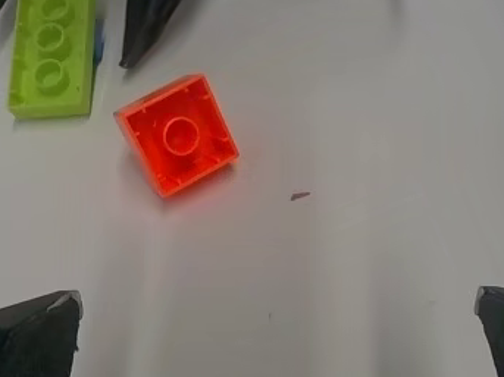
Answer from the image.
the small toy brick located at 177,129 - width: 0.032 m
